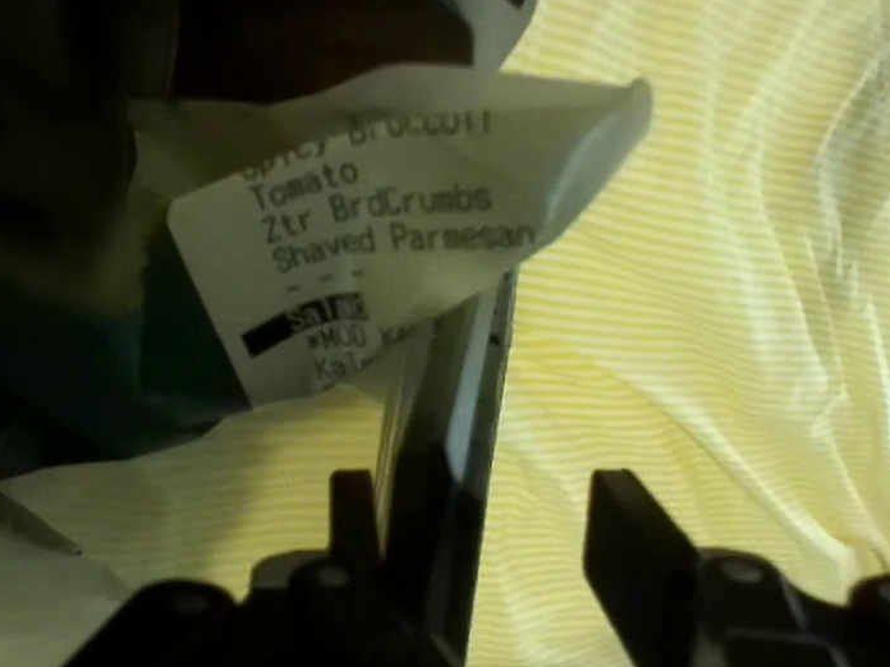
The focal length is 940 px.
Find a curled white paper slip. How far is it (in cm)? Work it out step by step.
Pixel: (340, 242)
Opposite edges: (206, 308), (552, 80)
Apparent span = √((552 − 206)² + (308 − 80)²) = 414 px
Real span ≈ 6.4 cm
Distance = focal length × real span ÷ apparent span = 940 × 6.4 ÷ 414 = 14.5 cm
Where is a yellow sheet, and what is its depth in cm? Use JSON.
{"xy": [822, 321], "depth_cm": 69.7}
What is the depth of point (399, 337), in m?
0.168
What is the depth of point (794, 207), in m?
0.644
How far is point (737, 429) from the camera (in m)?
0.685
